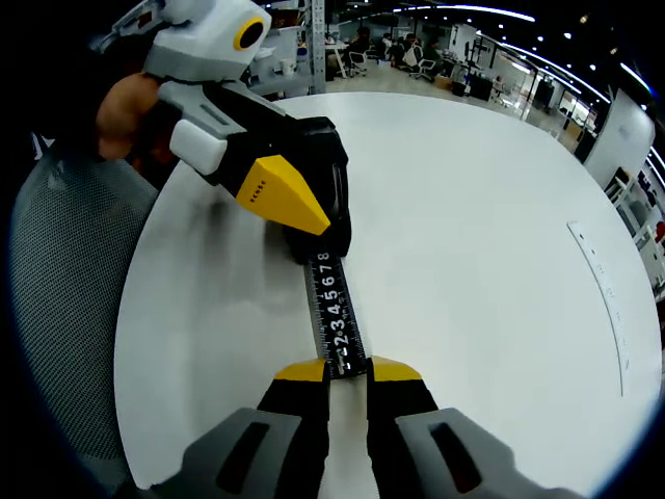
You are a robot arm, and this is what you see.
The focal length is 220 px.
The surface at (498, 113) appears at a camera distance of 44.1 cm.
The range from the camera to the blade at (333, 301) is 12.6 cm.
Measured from the camera, the surface at (461, 368) is 11.8 cm away.
The surface at (169, 287) and the surface at (296, 359) differ in depth, and the closer of them is the surface at (296, 359).
From the camera's viewpoint, the closer of the surface at (377, 126) and the surface at (263, 308) is the surface at (263, 308).
From the lens, the surface at (498, 385) is about 10.7 cm away.
